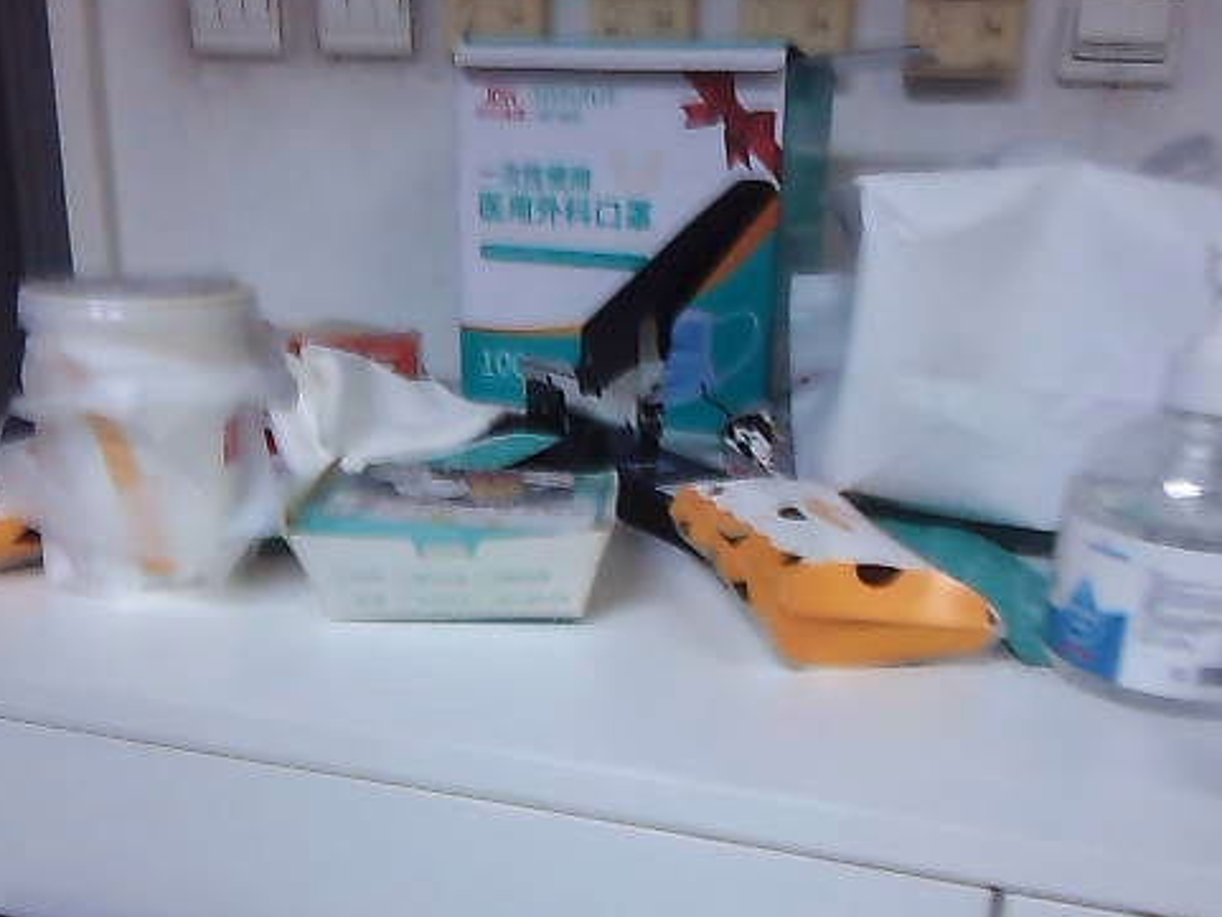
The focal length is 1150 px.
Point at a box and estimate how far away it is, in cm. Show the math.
Location: (644, 181)
Endpoints: (460, 248), (818, 253)
Size in pixels = √((818 − 460)² + (253 − 248)²) = 358 px
True size ≈ 25.7 cm
Distance from the camera = focal length × true size / size in pixels = 1150 × 25.7 / 358 = 82.6 cm
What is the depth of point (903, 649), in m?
0.44
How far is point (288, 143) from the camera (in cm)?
101.4
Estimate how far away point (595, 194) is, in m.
0.79
